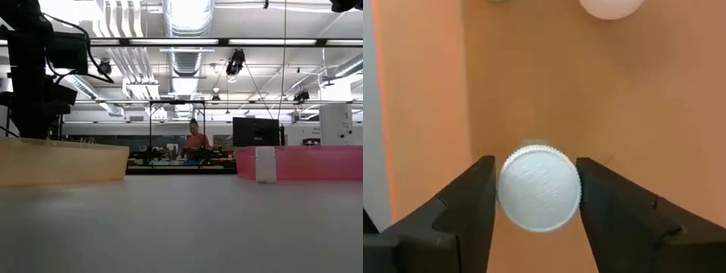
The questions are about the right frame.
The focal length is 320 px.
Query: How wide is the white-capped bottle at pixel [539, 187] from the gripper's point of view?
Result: 2.6 centimetres
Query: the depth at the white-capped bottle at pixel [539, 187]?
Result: 9.3 centimetres
